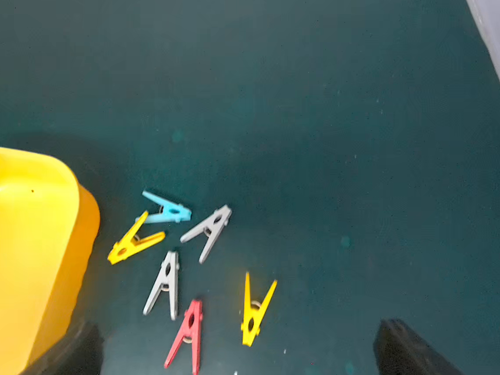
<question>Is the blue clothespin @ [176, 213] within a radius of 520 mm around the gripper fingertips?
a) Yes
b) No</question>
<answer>a)</answer>
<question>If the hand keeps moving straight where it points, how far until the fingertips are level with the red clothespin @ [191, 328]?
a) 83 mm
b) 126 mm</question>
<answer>b)</answer>
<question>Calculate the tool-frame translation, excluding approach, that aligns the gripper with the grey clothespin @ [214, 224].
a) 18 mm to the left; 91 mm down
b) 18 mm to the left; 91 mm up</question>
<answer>a)</answer>
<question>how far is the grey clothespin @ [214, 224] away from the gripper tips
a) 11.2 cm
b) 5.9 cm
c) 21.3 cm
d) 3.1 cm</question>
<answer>c)</answer>
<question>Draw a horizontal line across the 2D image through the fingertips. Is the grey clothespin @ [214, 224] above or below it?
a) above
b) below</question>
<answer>a)</answer>
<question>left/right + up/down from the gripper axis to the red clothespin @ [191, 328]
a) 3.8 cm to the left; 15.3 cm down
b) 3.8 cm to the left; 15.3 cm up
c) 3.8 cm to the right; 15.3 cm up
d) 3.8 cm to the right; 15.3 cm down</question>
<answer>a)</answer>
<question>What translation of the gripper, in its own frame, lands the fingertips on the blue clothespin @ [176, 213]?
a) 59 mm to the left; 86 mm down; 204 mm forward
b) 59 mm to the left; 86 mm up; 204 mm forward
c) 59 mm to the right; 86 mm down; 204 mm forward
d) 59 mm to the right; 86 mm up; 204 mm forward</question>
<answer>a)</answer>
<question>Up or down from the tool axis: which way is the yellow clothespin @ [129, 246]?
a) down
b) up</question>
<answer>a)</answer>
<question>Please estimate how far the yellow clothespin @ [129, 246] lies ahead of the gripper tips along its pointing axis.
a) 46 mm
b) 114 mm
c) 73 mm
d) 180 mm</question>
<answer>d)</answer>
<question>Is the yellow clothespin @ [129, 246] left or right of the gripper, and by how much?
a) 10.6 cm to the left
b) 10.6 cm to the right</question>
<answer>a)</answer>
